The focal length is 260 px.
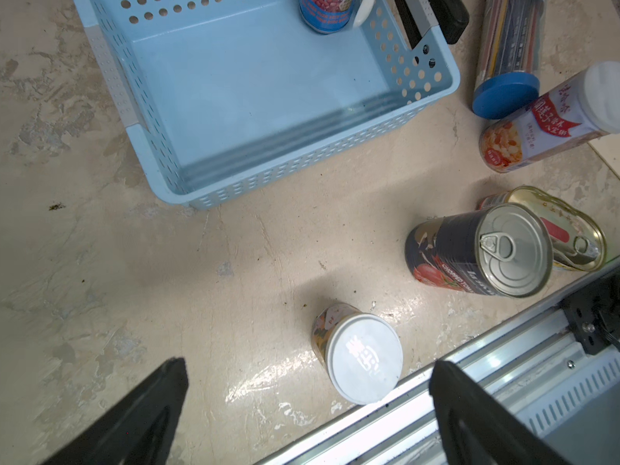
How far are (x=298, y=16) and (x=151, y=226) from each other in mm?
288

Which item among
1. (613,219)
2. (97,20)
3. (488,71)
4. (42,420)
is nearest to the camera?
(97,20)

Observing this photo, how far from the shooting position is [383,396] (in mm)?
214

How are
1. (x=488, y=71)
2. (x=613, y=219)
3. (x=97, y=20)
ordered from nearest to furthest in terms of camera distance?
(x=97, y=20)
(x=488, y=71)
(x=613, y=219)

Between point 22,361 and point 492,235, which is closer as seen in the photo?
point 492,235

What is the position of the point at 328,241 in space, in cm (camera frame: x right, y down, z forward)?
(2.0, 0.9, 29.4)

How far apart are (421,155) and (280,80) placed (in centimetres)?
19.4

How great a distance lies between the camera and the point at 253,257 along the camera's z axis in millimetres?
278

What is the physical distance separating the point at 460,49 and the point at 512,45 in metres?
0.064

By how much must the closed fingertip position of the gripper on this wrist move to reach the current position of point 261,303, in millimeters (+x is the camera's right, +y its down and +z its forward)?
(-52, 20, 178)

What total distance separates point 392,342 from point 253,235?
0.545ft

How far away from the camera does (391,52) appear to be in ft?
0.989

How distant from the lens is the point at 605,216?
1.224 ft

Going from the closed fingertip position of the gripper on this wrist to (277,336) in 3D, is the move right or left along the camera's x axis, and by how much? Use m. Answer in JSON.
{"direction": "left", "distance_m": 0.035}

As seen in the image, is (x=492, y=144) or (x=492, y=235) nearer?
(x=492, y=235)

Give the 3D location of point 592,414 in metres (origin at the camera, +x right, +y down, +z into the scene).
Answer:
(0.356, 0.214, 0.327)

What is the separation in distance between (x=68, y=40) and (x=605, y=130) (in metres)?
0.532

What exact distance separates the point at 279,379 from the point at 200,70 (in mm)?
320

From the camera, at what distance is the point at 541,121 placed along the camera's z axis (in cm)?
27.0

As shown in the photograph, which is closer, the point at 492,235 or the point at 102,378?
the point at 492,235

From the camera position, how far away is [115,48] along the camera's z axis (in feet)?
0.676

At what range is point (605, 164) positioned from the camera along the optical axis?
0.385 m

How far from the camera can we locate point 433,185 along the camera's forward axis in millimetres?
327

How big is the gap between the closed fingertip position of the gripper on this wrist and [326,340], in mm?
138

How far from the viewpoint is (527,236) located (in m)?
0.214

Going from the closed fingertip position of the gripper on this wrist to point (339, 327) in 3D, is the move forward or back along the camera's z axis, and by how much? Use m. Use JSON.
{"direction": "forward", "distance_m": 0.122}

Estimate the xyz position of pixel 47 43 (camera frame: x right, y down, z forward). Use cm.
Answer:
(-26.7, -18.1, 26.3)
